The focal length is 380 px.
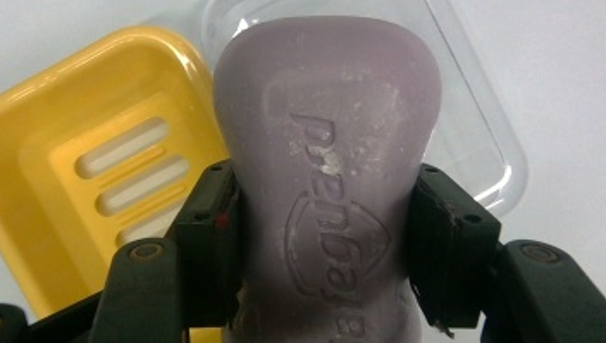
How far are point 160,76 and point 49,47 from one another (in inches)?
2.30

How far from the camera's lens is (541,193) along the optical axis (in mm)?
170

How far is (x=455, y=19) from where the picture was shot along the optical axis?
16.4 cm

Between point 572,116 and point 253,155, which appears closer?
point 253,155

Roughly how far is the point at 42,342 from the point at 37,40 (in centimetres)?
14.5

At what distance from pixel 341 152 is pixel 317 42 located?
20 millimetres

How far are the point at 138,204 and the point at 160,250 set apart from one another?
0.094m

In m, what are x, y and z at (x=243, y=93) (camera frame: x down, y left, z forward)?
(-0.014, 0.011, 0.067)

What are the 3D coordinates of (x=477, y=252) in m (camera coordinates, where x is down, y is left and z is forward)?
(0.015, -0.032, 0.069)

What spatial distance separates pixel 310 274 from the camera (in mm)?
70

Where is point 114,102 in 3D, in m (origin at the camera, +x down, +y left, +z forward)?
(-0.027, 0.074, 0.144)

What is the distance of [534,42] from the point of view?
16.7 cm

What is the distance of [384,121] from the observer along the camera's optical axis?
66 mm

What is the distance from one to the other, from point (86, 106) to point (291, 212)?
0.371ft

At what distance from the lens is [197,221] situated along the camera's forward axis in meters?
0.067

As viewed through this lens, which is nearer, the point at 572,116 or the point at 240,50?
the point at 240,50

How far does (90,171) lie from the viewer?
0.149 meters

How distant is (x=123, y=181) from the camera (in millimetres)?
150

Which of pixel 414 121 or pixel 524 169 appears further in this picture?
pixel 524 169

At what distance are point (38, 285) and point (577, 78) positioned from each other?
23.1 cm

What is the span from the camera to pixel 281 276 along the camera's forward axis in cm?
7.1
